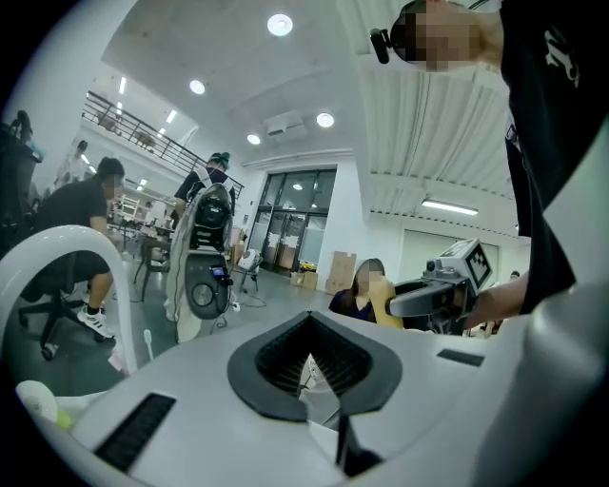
farther of the spot at pixel (240, 264) and the soap @ (384, 305): The spot at pixel (240, 264)
farther of the spot at pixel (406, 212) and the spot at pixel (324, 246): The spot at pixel (324, 246)
farther of the spot at pixel (420, 153) and the spot at pixel (200, 163): The spot at pixel (200, 163)
real distance the soap @ (384, 305) to the spot at pixel (406, 212): 433 cm
depth reading for the spot at pixel (203, 143): 446 cm
